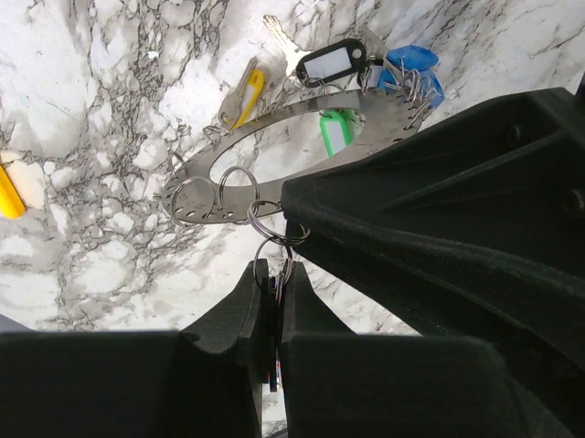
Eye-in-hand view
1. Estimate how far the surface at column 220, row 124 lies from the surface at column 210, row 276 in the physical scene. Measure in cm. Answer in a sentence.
The actual distance between the surface at column 210, row 276 and the surface at column 220, row 124 is close to 17 cm.
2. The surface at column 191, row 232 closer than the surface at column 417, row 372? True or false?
false
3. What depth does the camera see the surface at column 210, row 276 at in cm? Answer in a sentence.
In camera coordinates, the surface at column 210, row 276 has a depth of 39 cm.
